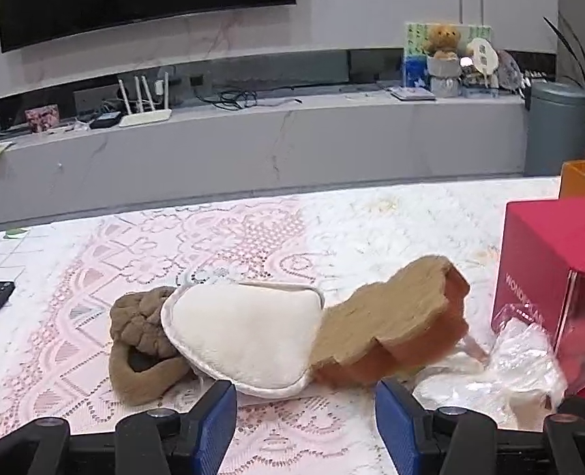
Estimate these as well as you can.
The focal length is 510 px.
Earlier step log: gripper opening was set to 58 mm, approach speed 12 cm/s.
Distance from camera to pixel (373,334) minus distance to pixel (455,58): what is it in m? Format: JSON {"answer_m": -1.500}
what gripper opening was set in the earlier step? The gripper opening was set to 58 mm.
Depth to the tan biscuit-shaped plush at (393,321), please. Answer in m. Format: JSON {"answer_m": 0.324}
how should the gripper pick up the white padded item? Pinch an edge gently; it looks soft.
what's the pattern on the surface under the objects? Pinkish-red lacy print on white
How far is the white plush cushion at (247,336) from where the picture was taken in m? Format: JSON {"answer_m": 0.365}
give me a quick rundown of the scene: A few soft items, including a white padded piece and some tan and brown ones, sit on a pale surface with a pinkish pattern, with the gripper's dark fingers at the bottom edge. A red box and some crumpled clear or white plastic are on the right. Behind them is a grey-white ledge with a router, cables and a small teddy bear.
